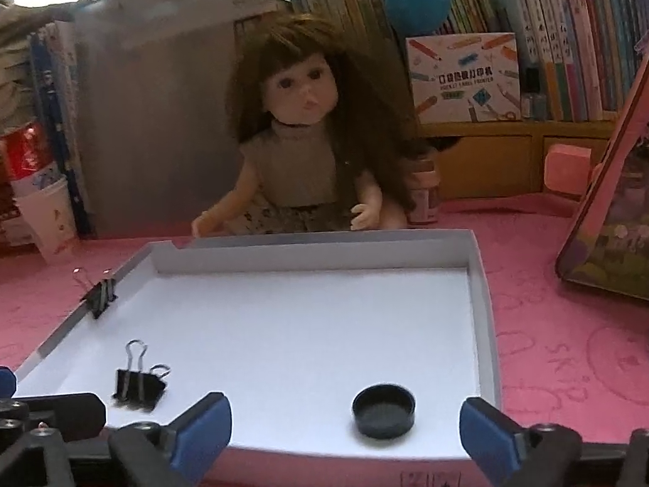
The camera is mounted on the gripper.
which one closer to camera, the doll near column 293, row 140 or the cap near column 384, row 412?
The cap is closer to the camera.
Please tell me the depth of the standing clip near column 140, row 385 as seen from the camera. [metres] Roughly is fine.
Somewhere near 0.27 metres.
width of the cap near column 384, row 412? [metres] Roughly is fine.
Approximately 0.03 metres.
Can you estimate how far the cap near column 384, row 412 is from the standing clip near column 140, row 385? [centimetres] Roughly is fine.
Straight line: 15 centimetres.
